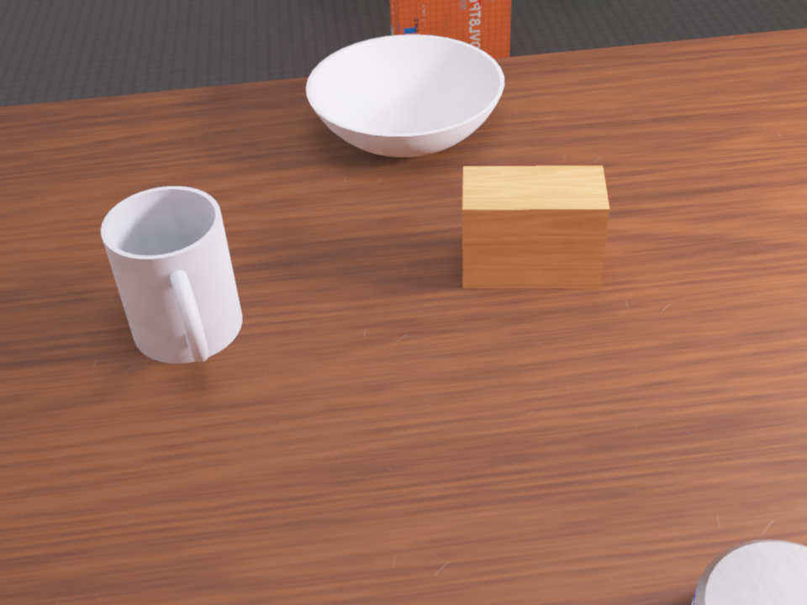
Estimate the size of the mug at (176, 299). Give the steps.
Actual size ~ 11.2 cm
Endpoints: (153, 189), (190, 361)
Apparent size = sqrt((190 - 153)**2 + (361 - 189)**2) = 176 px
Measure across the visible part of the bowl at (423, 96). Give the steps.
Actual size ~ 15.3 cm
Endpoints: (307, 96), (499, 96)
Apparent size = 499 - 307 = 192 px
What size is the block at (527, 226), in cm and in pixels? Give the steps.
Actual size ~ 9.2 cm
Endpoints: (462, 226), (606, 226)
Apparent size = 606 - 462 = 144 px
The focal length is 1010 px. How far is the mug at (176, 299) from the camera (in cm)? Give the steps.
Distance = focal length * actual size / apparent size = 1010 * 11.2 / 176 = 64.3 cm
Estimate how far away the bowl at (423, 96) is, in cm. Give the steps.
Distance = focal length * actual size / apparent size = 1010 * 15.3 / 192 = 80.5 cm
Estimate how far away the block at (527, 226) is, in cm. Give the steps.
Distance = focal length * actual size / apparent size = 1010 * 9.2 / 144 = 64.5 cm
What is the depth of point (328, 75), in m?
0.838
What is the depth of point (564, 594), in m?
0.511
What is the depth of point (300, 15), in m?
2.833
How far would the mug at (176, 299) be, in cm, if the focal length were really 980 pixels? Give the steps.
Distance = focal length * actual size / apparent size = 980 * 11.2 / 176 = 62.4 cm
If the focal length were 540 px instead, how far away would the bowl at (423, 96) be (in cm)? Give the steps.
Distance = focal length * actual size / apparent size = 540 * 15.3 / 192 = 43.0 cm
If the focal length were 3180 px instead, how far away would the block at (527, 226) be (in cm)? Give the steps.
Distance = focal length * actual size / apparent size = 3180 * 9.2 / 144 = 203.2 cm
